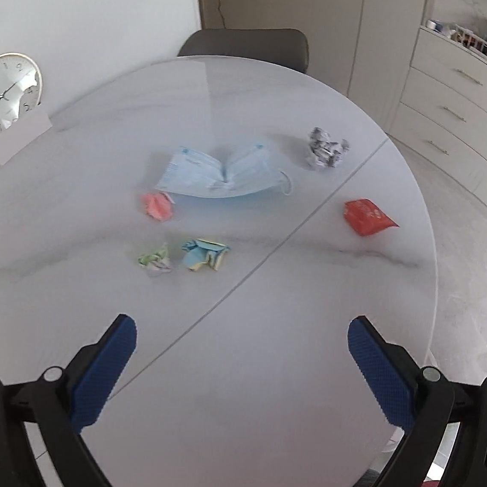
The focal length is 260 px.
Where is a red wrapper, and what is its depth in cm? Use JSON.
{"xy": [368, 217], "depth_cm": 30.0}
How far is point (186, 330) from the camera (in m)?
0.265
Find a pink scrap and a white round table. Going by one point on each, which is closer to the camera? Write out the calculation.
Pink scrap: at (158, 204), depth ≈ 32.8 cm
White round table: at (246, 355), depth ≈ 25.0 cm
Depths: 25.0 < 32.8
Closer to the camera: white round table
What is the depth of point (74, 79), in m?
0.564
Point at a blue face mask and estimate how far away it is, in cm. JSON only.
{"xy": [219, 176], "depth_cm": 35.8}
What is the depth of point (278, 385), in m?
0.232
